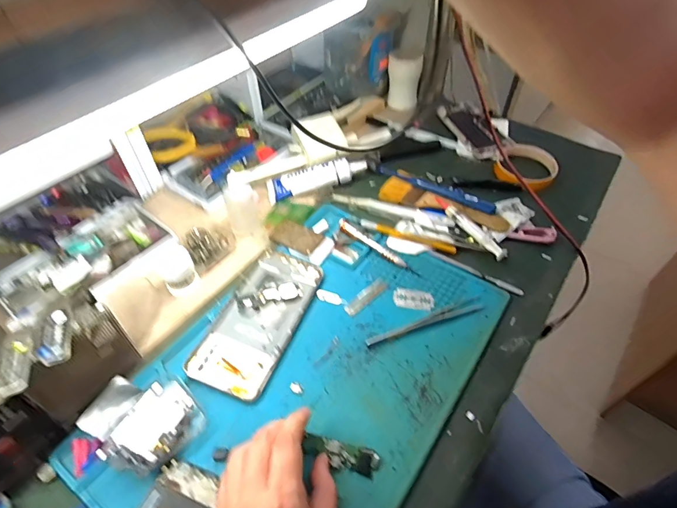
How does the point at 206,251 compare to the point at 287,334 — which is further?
the point at 206,251

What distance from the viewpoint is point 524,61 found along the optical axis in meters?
0.26

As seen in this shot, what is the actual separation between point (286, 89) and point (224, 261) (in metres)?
0.40

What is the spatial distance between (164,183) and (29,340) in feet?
0.98

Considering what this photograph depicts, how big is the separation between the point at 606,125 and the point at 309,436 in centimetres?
31.6

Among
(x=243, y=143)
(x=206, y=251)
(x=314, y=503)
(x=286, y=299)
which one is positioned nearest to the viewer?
(x=314, y=503)

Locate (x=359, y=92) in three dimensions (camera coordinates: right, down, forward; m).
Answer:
(0.035, -0.270, 0.685)

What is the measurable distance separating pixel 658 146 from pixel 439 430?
26.2 cm

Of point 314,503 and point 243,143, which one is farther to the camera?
point 243,143

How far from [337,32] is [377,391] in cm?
51.3

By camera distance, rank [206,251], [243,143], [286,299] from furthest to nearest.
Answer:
[243,143], [206,251], [286,299]

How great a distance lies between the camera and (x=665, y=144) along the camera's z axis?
0.24 metres

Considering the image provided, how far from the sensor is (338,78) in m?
0.67

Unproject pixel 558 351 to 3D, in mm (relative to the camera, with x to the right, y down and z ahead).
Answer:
(611, 272, 1140)

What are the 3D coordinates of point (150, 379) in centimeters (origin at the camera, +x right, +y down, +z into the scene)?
(-17.1, 11.5, 37.6)

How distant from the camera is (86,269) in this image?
0.48 m

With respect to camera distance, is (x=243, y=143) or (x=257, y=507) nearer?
(x=257, y=507)

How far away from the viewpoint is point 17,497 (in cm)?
31.8

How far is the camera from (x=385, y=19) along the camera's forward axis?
0.62 metres

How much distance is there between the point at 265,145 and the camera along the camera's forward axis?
0.62m

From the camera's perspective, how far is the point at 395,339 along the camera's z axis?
0.41 metres

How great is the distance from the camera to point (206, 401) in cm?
36.5

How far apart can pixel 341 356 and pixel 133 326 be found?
0.22 m
